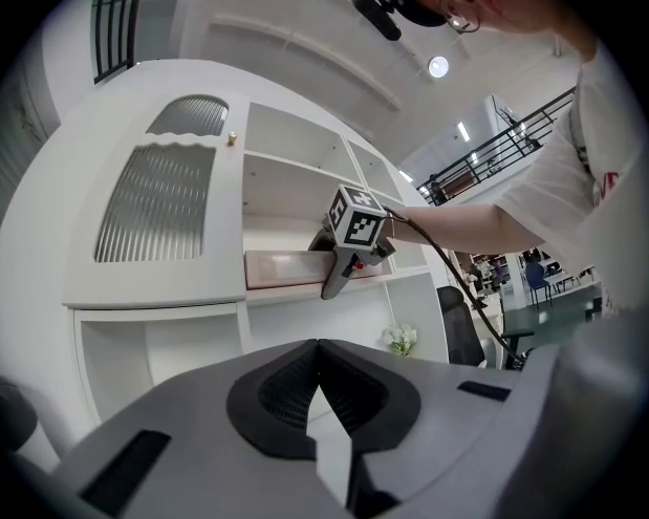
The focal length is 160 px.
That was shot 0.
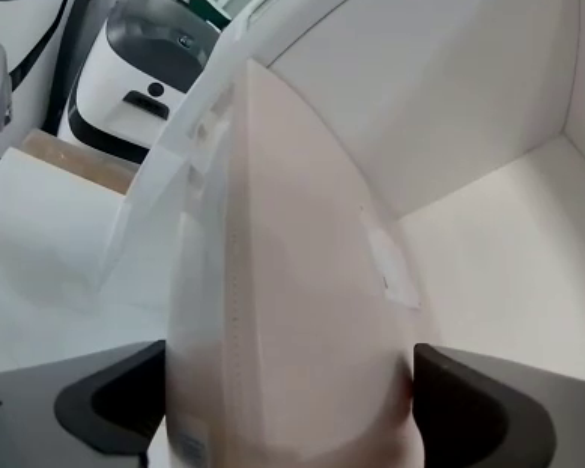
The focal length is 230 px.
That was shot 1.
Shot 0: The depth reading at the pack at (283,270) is 0.243m.
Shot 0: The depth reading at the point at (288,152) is 0.599m.
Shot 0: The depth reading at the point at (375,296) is 0.712m.
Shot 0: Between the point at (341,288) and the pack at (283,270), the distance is 0.112m.
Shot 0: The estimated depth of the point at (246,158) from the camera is 0.298m.
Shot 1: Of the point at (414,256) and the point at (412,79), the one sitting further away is the point at (414,256).
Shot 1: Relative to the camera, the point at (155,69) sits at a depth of 0.551m.
